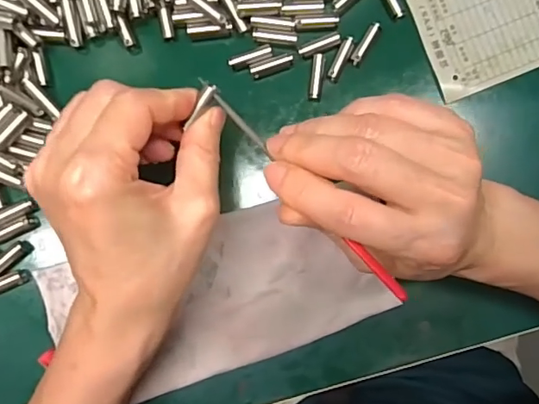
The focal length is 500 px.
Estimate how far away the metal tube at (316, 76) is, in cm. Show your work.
Edges: (319, 53), (314, 100)
Real size ~ 2.7 cm
Size in pixels = sqrt((319 - 314)**2 + (100 - 53)**2) = 47 px
Distance = focal length * real size / size in pixels = 500 * 2.7 / 47 = 28.7 cm
